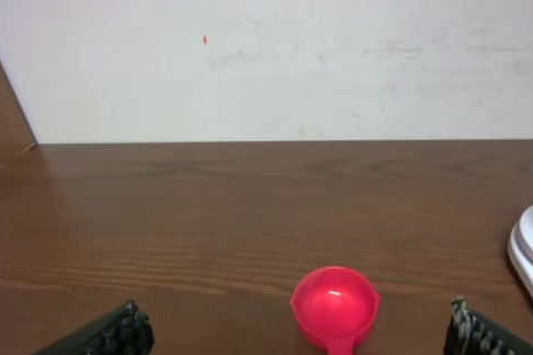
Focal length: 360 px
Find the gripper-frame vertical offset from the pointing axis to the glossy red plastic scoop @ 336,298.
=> Down: 0.126 m.
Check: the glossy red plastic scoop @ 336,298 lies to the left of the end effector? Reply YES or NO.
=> NO.
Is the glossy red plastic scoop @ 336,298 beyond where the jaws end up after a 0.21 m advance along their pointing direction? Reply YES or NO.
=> NO.
